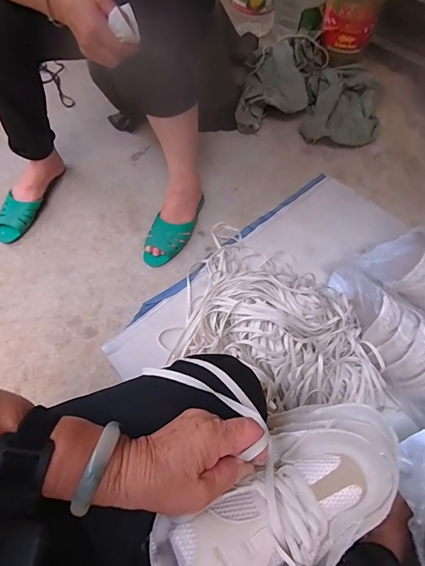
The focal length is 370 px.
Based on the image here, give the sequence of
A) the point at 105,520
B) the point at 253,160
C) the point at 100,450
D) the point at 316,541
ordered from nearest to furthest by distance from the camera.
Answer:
the point at 100,450
the point at 316,541
the point at 105,520
the point at 253,160

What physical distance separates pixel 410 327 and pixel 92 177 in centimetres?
86.8

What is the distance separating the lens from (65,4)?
58.3cm

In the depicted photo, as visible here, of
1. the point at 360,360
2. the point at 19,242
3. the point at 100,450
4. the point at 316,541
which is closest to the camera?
the point at 100,450

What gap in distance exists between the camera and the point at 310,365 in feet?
2.143

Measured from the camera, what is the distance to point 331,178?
1.010 meters

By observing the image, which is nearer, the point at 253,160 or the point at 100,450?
the point at 100,450

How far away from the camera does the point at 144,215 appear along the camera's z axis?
37.42 inches

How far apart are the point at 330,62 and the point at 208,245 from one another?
2.625ft

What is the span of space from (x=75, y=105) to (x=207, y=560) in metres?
1.234

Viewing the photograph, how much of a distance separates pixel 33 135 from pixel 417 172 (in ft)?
3.304

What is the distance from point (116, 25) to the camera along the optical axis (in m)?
0.578

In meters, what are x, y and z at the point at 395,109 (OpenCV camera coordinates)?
(0.557, -0.528, 1.125)

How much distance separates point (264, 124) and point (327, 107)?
18.6 centimetres

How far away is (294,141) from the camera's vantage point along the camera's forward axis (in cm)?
107.5

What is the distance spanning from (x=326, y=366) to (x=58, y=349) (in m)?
0.565

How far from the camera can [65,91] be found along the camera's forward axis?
1196 mm

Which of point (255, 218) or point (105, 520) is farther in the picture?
point (255, 218)

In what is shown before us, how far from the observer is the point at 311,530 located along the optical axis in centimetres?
30.0

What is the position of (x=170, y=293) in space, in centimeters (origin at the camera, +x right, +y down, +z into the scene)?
(-9.7, 2.4, 86.4)

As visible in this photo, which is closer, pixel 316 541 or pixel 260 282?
pixel 316 541

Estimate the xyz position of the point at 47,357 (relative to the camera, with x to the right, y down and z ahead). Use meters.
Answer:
(-0.360, 0.162, 0.808)

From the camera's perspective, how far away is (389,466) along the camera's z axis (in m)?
0.325
